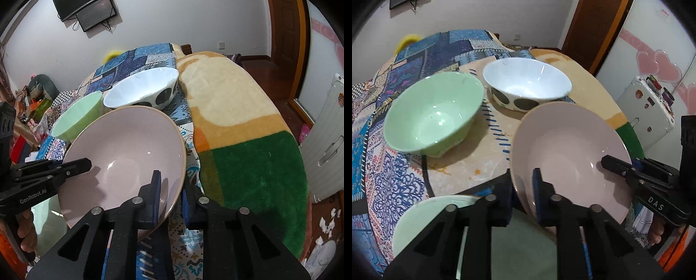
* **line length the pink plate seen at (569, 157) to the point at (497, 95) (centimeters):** 12.6
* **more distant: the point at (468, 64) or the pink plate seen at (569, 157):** point at (468, 64)
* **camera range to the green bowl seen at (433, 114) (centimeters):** 16.0
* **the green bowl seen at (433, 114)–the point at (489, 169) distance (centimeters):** 12.1
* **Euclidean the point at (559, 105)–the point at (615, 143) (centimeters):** 9.2
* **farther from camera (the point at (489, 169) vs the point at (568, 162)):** point at (568, 162)
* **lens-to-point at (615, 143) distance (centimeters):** 14.6
